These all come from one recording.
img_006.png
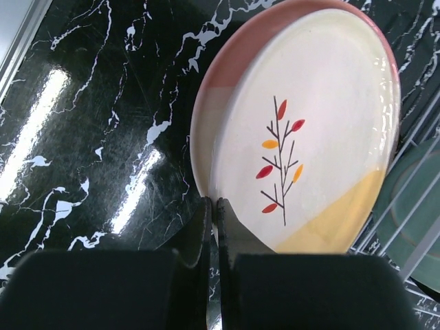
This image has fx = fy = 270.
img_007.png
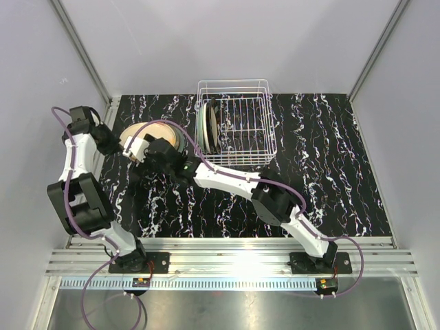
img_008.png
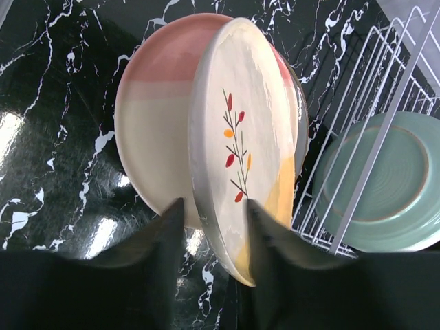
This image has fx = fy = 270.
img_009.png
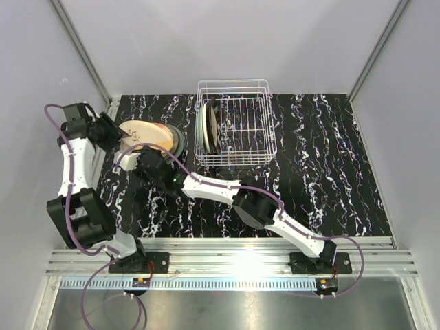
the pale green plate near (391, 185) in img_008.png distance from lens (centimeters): 32
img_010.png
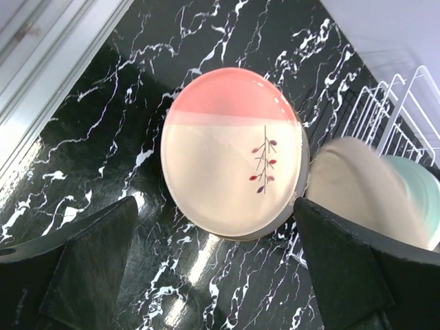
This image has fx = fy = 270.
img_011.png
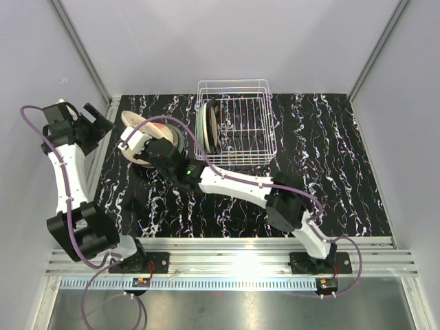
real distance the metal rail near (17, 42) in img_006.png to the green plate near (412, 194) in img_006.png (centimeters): 42
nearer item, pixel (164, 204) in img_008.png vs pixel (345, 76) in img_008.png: pixel (164, 204) in img_008.png
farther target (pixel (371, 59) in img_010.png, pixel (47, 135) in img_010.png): pixel (371, 59) in img_010.png
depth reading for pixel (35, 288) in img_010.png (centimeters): 7
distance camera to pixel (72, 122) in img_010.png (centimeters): 31
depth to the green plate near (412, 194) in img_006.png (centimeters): 32
